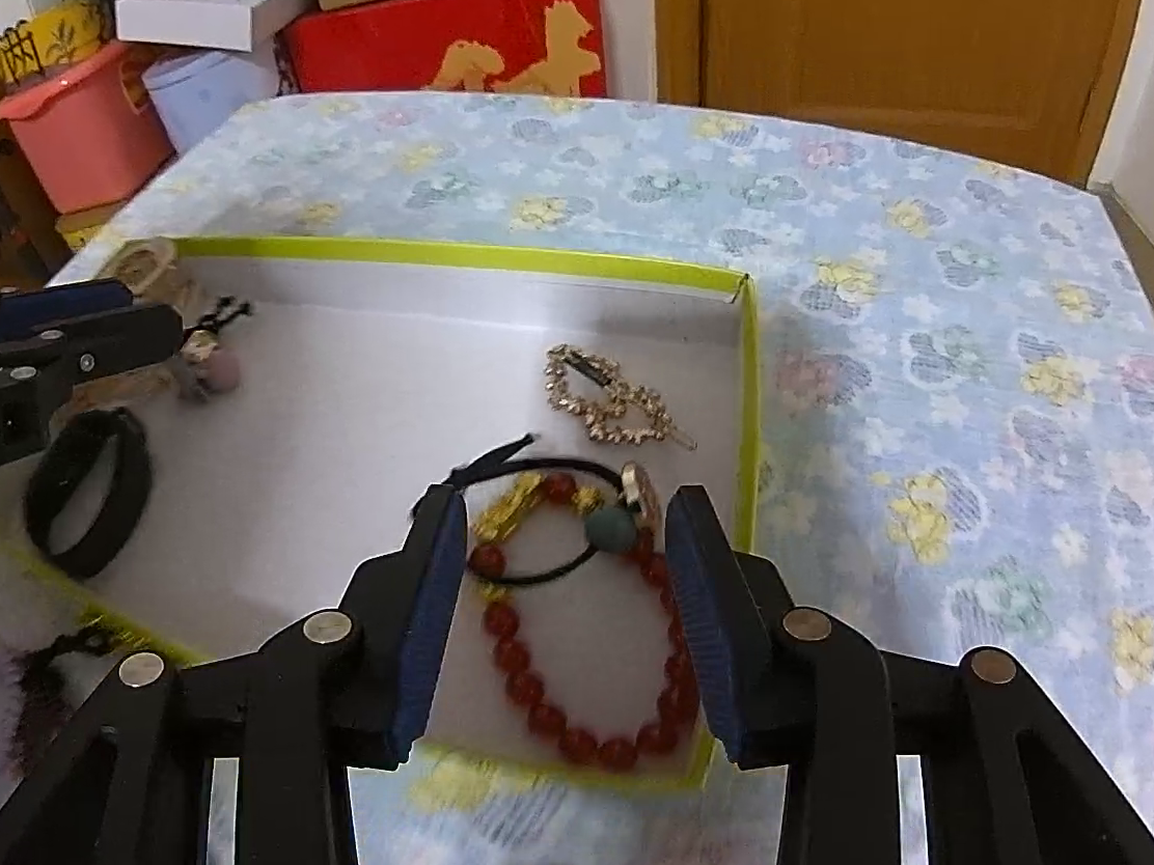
Question: Camera stays still; the blue flowered cloth at (982,324) moves. Right or left to be horizontally centred? Answer in JSON.
Answer: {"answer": "left"}

Question: Reply with right or left: which side of the blue flowered cloth at (982,324) is the gold hair clip on in the image? Answer in JSON.
Answer: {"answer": "left"}

Question: If the gripper fingers can only open to 5 cm, is the gold hair clip narrow enough to fit between them? Answer in JSON.
Answer: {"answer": true}

